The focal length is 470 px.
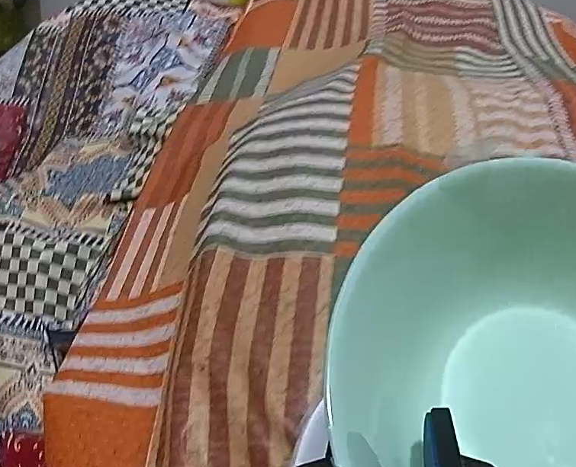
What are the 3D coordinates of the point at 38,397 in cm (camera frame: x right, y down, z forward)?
(-27.9, 15.8, 43.3)

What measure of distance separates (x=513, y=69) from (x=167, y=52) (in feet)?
1.74

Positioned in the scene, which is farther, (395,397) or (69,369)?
(69,369)

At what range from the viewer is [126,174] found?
57.9 centimetres

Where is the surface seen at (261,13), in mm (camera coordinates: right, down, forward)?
(-61, -365, 722)

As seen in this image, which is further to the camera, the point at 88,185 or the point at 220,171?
the point at 88,185

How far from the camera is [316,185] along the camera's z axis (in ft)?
1.14

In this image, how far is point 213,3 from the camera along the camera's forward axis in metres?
0.90

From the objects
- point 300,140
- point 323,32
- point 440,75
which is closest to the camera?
point 300,140

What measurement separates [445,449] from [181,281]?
0.27m

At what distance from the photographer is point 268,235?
1.048 ft

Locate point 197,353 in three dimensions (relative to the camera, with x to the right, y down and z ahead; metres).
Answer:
(-0.052, 0.064, 0.252)

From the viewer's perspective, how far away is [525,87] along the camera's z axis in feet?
1.45

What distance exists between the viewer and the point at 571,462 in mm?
114

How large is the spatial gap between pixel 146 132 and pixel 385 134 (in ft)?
1.14

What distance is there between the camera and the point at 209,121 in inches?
20.81

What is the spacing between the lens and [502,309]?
141mm

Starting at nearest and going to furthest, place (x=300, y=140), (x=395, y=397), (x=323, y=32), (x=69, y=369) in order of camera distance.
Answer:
(x=395, y=397), (x=69, y=369), (x=300, y=140), (x=323, y=32)

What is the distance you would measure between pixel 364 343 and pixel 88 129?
0.72m

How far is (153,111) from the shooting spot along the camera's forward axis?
0.65 metres

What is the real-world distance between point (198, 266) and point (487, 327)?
208mm

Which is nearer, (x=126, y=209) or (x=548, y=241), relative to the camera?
(x=548, y=241)

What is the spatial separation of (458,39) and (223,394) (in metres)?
0.57
